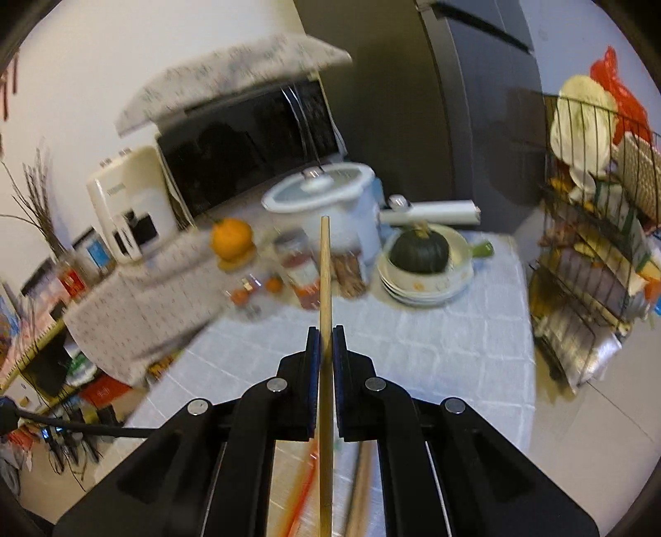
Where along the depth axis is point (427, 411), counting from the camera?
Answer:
6.8 centimetres.
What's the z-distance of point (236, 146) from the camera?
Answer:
52.9 centimetres.
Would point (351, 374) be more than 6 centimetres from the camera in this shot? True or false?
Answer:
True.
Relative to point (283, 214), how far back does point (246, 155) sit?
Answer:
10.7 centimetres.
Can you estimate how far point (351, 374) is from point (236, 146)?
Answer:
60.2 centimetres.
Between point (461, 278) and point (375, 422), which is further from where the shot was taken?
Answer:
Point (461, 278).
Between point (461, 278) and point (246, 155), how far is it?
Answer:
53.8 centimetres.
